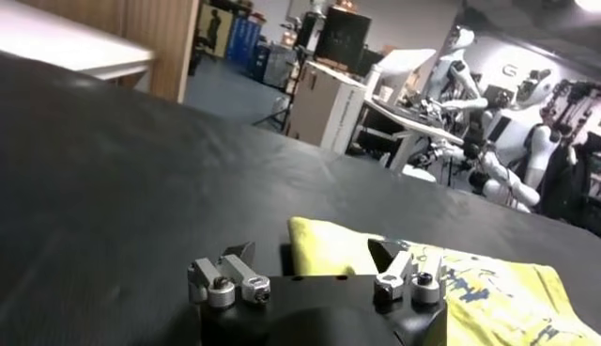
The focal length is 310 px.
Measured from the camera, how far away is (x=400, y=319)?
5.44 inches

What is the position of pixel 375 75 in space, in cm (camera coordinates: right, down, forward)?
(45.2, -60.1, 188.1)

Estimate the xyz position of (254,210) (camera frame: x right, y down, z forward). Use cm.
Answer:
(-4.8, 3.7, 32.1)

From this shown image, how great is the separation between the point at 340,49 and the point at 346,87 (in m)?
1.12

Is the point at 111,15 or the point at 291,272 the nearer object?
the point at 291,272

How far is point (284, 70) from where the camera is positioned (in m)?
6.07

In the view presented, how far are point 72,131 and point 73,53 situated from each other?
1.494 ft

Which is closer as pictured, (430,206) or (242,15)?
(430,206)

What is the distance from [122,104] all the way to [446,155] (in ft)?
7.28

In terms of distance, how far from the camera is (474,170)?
2.08m

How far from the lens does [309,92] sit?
1.54 metres

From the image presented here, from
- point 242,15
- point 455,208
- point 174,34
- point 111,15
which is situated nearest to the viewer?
point 455,208

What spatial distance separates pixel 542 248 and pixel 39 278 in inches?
24.88

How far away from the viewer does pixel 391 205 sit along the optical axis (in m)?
0.45

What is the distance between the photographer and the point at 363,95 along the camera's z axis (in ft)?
3.93

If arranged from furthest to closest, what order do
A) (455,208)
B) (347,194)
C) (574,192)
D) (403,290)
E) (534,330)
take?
(574,192) > (455,208) > (347,194) > (534,330) > (403,290)

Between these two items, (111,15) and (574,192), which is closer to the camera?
(111,15)

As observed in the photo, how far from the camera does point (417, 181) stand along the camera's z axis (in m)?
0.59

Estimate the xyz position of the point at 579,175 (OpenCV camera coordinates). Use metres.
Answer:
(2.471, 0.010, 2.704)

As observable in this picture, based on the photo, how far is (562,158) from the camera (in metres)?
2.15

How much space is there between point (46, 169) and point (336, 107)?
1.03 m

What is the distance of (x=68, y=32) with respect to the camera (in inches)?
32.63

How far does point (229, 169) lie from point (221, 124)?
0.537 ft
